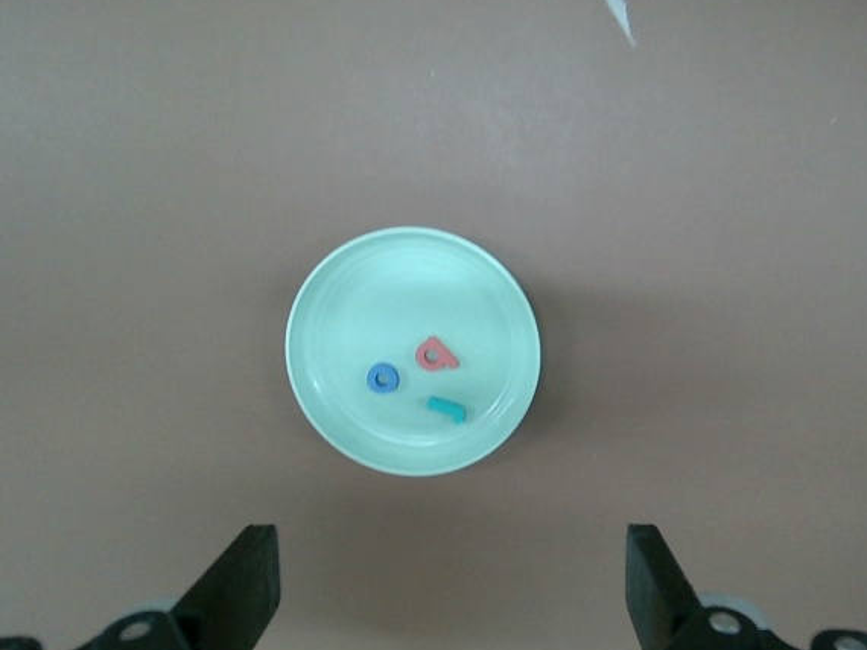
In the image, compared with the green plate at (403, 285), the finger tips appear lower.
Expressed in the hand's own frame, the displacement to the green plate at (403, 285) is 2 in left, 2 in up and 12 in forward.
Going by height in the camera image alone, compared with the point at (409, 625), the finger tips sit higher.
